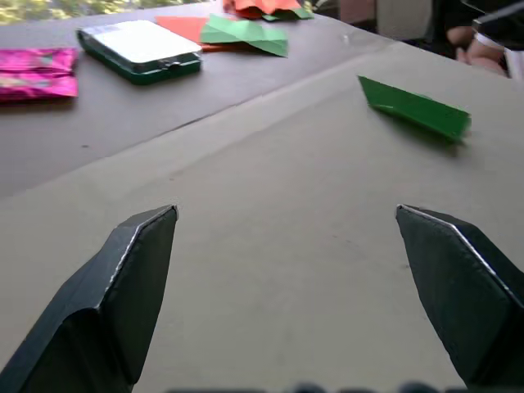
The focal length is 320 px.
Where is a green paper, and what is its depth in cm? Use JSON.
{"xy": [413, 106], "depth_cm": 36.2}
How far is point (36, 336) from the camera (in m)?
0.054
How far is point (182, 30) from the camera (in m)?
0.527
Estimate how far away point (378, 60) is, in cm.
54.4
